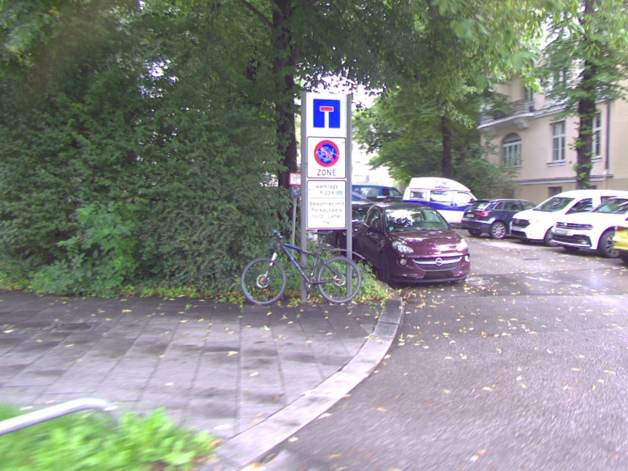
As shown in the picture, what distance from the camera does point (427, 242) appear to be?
8732mm

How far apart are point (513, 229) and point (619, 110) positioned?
13.0 meters

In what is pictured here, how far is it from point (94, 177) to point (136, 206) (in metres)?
0.75

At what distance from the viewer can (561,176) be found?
27302 mm

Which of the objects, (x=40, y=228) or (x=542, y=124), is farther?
(x=542, y=124)

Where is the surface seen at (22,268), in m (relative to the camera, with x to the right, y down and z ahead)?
(-4.70, 0.50, 8.14)

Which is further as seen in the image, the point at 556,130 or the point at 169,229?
the point at 556,130

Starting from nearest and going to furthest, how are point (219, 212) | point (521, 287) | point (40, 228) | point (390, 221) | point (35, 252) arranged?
point (219, 212) < point (40, 228) < point (521, 287) < point (35, 252) < point (390, 221)

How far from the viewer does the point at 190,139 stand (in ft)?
23.5

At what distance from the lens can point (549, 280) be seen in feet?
29.3

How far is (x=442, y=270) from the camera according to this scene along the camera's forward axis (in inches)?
338

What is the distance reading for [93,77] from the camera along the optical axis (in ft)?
23.3

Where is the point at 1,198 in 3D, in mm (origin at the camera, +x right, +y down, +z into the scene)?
(-5205, -603, 8355)

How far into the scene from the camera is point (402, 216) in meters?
11.5

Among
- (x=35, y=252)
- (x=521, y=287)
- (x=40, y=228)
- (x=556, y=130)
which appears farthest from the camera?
(x=556, y=130)

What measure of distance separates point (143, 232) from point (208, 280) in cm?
119

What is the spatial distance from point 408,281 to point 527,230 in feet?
26.1

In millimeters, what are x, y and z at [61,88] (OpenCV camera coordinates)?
(-3778, -2134, 7338)

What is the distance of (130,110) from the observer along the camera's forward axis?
7551mm

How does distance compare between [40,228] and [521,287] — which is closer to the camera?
[40,228]

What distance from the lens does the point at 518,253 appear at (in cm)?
1271

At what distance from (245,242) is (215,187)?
1.22 m

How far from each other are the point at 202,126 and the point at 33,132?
99.6 inches
